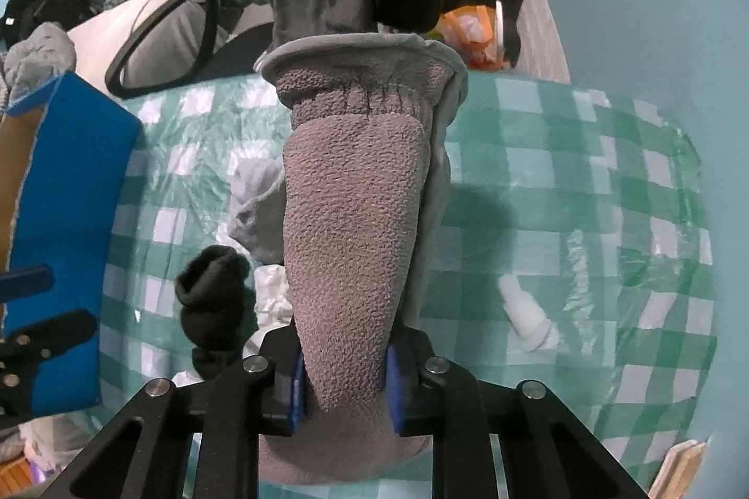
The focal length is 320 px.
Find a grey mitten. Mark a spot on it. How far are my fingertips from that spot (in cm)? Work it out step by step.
Where the fingertips would meet: pixel (348, 312), depth ≈ 12.9 cm
Grey mitten: pixel (259, 195), depth ≈ 18.2 cm
Ahead = object depth − fingertip depth = 18.2 − 12.9 = 5.3 cm
Right of the fingertips ≈ -5.1 cm
Down from the fingertips ≈ -5.3 cm
Distance = √(ahead² + right² + down²) = √(5.3² + (-5.1)² + (-5.3)²) = 9.1 cm
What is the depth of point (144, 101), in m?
0.288
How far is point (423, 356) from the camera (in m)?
0.083
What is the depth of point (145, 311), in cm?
23.0
